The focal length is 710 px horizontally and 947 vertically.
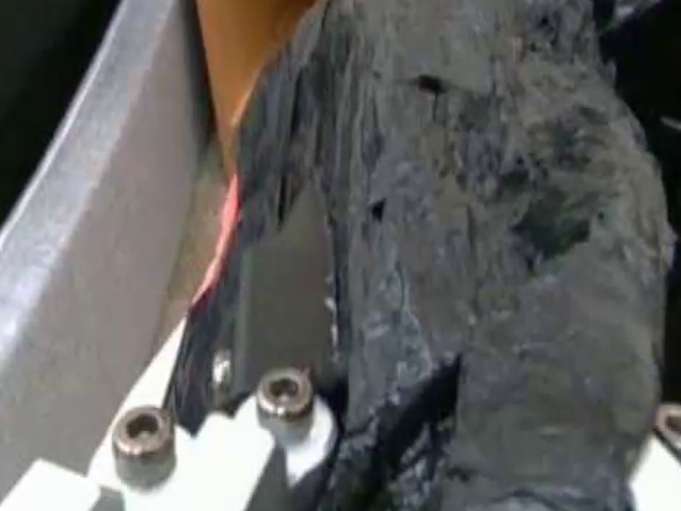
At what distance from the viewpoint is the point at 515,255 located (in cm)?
10.5

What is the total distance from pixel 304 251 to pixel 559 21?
0.186ft

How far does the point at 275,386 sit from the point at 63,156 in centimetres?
47.1

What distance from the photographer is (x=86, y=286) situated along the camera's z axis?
1.703 ft

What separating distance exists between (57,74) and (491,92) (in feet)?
1.630

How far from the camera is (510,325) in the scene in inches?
3.95

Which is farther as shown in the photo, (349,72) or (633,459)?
(349,72)

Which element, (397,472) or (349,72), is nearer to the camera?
(397,472)

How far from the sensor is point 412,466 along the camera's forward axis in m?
0.098

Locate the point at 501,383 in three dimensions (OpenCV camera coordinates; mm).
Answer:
(21, 13, 96)

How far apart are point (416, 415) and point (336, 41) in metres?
0.062

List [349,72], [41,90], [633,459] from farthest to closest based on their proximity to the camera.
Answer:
[41,90], [349,72], [633,459]

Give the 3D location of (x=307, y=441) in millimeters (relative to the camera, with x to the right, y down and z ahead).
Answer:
(-5, 20, 101)

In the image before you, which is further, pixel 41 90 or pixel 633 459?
pixel 41 90

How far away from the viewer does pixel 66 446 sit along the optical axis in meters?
0.507

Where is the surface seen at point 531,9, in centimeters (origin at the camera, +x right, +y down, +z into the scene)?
(3.5, -3.3, 13.0)

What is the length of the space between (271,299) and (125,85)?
50.9cm

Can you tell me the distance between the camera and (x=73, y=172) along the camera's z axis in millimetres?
518

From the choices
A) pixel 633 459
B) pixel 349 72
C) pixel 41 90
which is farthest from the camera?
pixel 41 90

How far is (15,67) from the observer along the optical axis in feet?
1.602

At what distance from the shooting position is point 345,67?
0.428ft

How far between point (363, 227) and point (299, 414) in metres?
0.025

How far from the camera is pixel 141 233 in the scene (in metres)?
0.608
